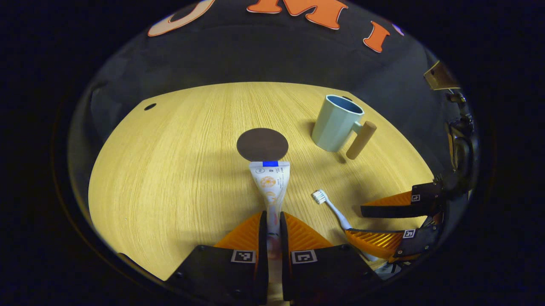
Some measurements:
Which lies at a shorter distance from the camera: the pale blue-green faceted cup located at (334,123) or pixel (313,96)? Reply in plain English. Going with the pale blue-green faceted cup located at (334,123).
Estimate the camera's range to pixel (213,186). Use meters. Reply in plain English. Close to 0.186m.
Out of pixel (377,98) and pixel (216,196), which one is the farther away? Reply in plain English. Pixel (377,98) is the more distant one.
Range to pixel (167,185)? Use meters. Reply in plain English. It's about 0.173m away.
depth from camera for pixel (233,215)
Use meters. Reply in plain English. It's 0.163m away.
Estimate the distance between the camera and pixel (199,198). Use meters. Reply in plain English. The camera is 0.170m from pixel (199,198).
Can you estimate how far the pale blue-green faceted cup located at (334,123) is from pixel (213,186)? Use meters. Reply in plain English. The distance is about 0.228m.
